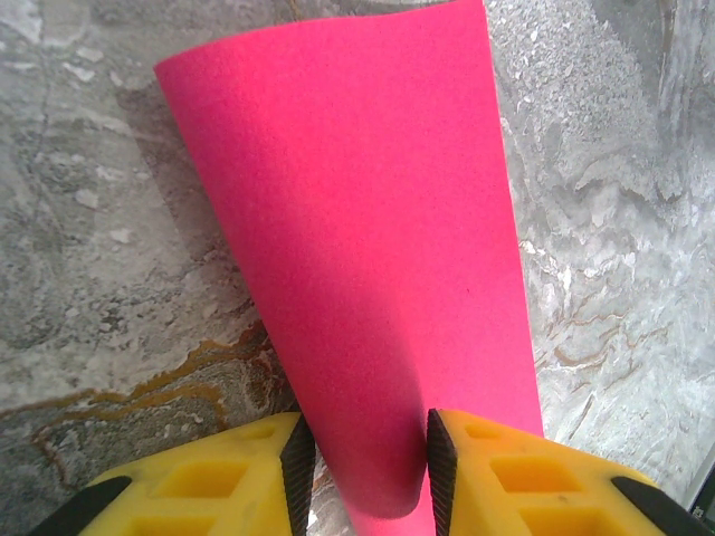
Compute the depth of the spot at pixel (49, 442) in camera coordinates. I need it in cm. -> 6.5 centimeters
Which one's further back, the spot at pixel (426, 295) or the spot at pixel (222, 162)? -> the spot at pixel (426, 295)
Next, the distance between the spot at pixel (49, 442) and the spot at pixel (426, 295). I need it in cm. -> 7.6 centimeters
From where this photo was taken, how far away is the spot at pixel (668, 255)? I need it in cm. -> 23.4 centimeters
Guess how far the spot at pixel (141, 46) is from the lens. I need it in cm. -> 6.4 centimeters
